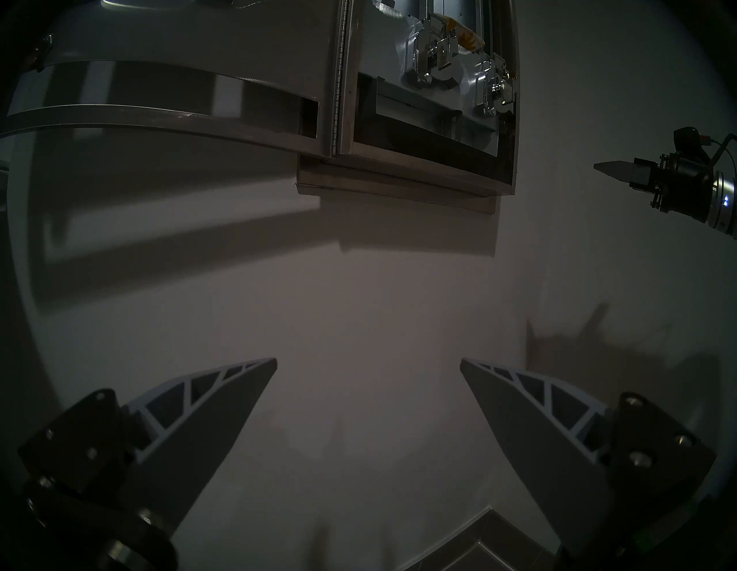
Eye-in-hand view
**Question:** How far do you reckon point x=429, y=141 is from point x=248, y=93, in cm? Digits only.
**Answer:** 19.8

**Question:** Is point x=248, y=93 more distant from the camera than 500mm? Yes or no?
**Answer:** no

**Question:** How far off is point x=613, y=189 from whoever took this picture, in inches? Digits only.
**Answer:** 19.0

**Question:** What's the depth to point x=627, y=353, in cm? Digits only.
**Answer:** 47.7

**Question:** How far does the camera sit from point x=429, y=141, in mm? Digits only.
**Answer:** 311

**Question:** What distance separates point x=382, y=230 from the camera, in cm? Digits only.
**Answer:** 35.5

